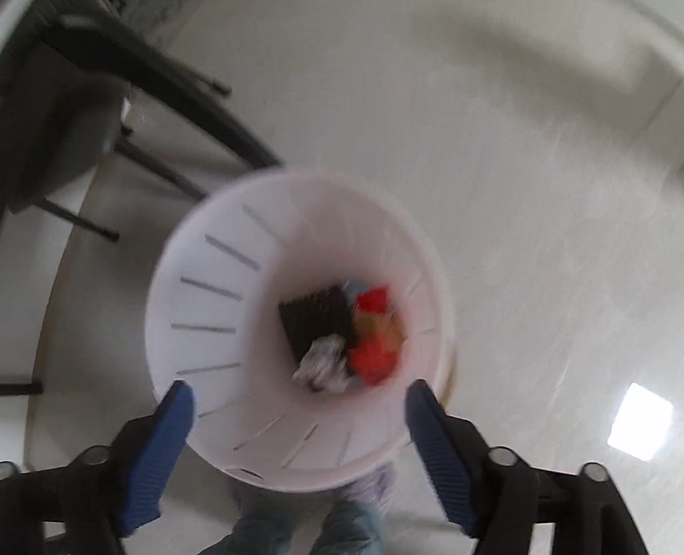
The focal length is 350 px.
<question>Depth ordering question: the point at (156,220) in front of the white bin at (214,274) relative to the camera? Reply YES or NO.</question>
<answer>NO</answer>
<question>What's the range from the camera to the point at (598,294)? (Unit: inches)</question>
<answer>26.3</answer>
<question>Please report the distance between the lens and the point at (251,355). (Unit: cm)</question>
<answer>41.1</answer>
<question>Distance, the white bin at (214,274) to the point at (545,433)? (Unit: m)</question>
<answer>0.757</answer>
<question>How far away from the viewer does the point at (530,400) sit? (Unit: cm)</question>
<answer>66.6</answer>
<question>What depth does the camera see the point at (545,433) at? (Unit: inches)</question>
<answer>25.3</answer>
